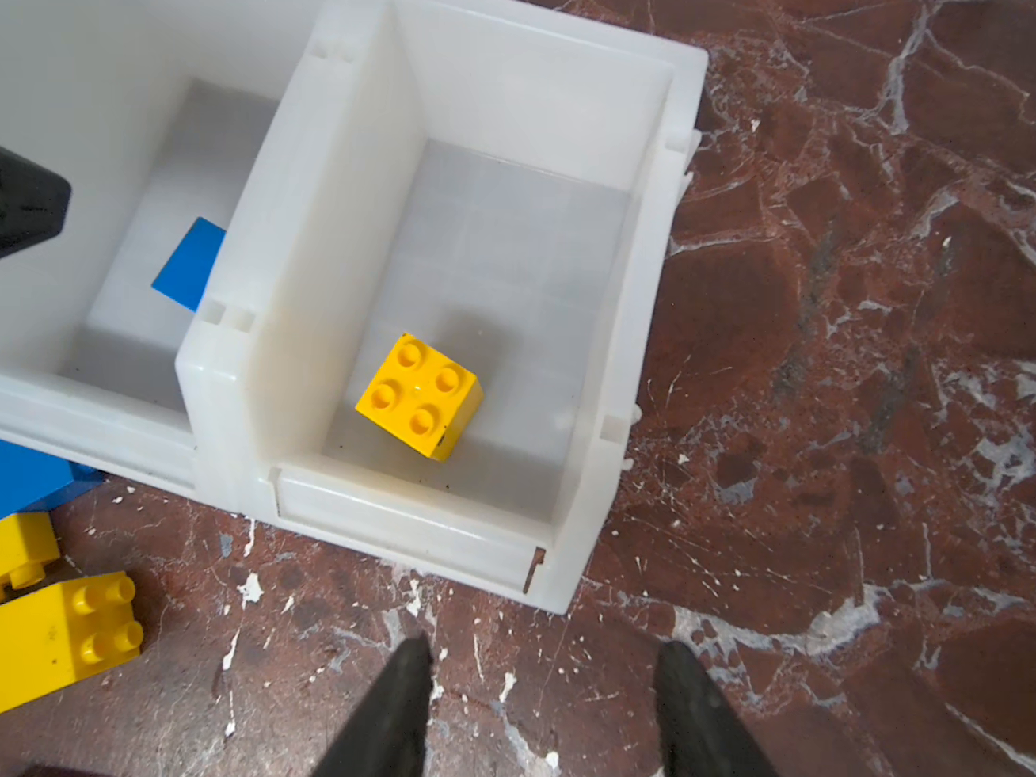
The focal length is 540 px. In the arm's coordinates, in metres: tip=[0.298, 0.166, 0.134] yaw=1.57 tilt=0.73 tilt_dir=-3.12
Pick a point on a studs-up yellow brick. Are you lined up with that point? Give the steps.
Studs-up yellow brick: at (420, 399)
Spot straight below the gripper: (534, 591)
Gap right in the picture ≈ -0.040 m
Gap up in the picture ≈ 0.061 m
Picture right, in the arm's axes = (cos(yaw), sin(yaw)) = (cos(1.57), sin(1.57)) = (0.001, 1.000)
Picture up, in the arm's axes = (-sin(yaw), cos(yaw)) = (-1.000, 0.001)
Move = gap right · picture right + gap up · picture up = -0.040 · (0.001, 1.000) + 0.061 · (-1.000, 0.001) = (-0.061, -0.040) m
New position = tip + move = (0.298, 0.166) + (-0.061, -0.040) = (0.237, 0.126) m
Distance to move = √((-0.061)² + (-0.040)²) = 0.073 m
Lined up (within 0.02 m)? 0.073 ≥ 0.02, so no
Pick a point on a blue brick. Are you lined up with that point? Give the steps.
Blue brick: at (182, 277)
Spot straight below the gripper: (534, 591)
Gap right in the picture ≈ -0.136 m
Gap up in the picture ≈ 0.108 m
Picture right, in the arm's axes = (cos(yaw), sin(yaw)) = (cos(1.57), sin(1.57)) = (0.001, 1.000)
Picture up, in the arm's axes = (-sin(yaw), cos(yaw)) = (-1.000, 0.001)
Move = gap right · picture right + gap up · picture up = -0.136 · (0.001, 1.000) + 0.108 · (-1.000, 0.001) = (-0.108, -0.136) m
New position = tip + move = (0.298, 0.166) + (-0.108, -0.136) = (0.190, 0.030) m
Distance to move = √((-0.108)² + (-0.136)²) = 0.174 m
Lined up (within 0.02 m)? 0.174 ≥ 0.02, so no
